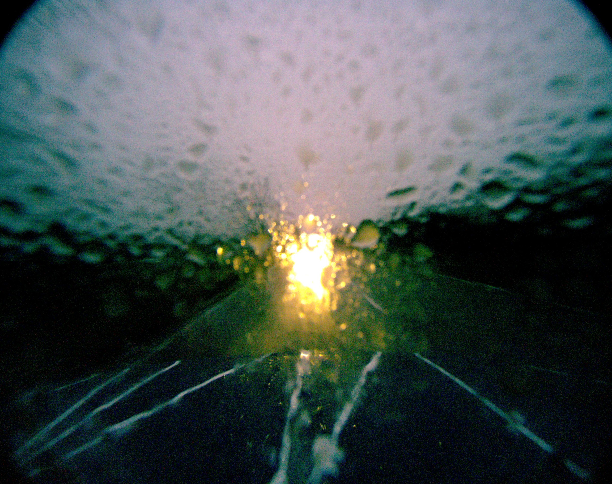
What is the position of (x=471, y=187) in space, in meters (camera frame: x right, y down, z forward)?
(11.94, -4.12, 15.60)

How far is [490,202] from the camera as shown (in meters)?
12.9

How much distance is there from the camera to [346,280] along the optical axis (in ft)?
29.7

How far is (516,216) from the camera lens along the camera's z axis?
1060 cm

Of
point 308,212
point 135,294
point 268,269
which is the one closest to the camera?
point 308,212

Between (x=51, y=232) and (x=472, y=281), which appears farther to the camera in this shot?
(x=472, y=281)

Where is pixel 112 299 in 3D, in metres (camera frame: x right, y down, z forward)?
(-6.37, 1.81, 7.03)

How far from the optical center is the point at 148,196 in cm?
1310

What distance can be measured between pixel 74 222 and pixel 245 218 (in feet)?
61.7

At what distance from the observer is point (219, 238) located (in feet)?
51.8

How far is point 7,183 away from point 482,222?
1967 cm

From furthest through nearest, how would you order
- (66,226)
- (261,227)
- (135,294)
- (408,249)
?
(261,227)
(408,249)
(135,294)
(66,226)

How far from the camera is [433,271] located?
10.9 metres

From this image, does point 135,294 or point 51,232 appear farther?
point 135,294

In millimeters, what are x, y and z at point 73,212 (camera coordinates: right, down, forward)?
(-7246, -989, 6672)

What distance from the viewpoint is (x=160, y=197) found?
42.9ft

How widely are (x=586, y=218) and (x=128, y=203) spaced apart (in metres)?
16.8

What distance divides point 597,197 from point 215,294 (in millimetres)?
13858

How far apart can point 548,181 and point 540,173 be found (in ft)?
5.64

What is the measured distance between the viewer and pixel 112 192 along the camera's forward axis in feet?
24.3

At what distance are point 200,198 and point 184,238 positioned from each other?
284 centimetres

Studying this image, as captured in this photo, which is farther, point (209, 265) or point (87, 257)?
point (209, 265)

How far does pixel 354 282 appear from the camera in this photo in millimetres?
8782
